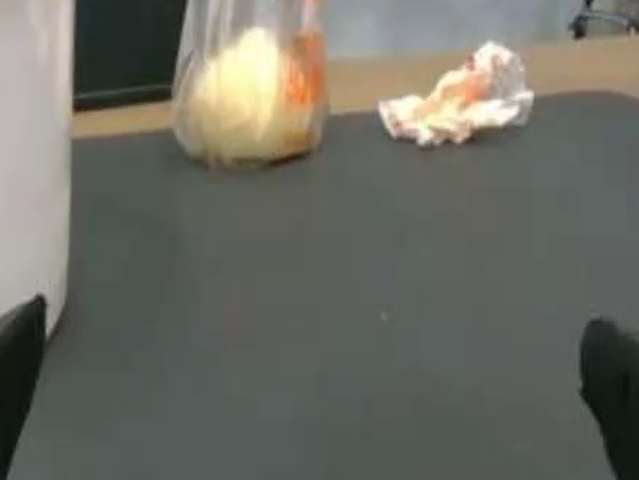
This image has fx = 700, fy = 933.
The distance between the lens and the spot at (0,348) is 105 mm.
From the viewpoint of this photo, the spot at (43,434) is 181 mm away.
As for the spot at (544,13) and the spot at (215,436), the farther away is the spot at (544,13).
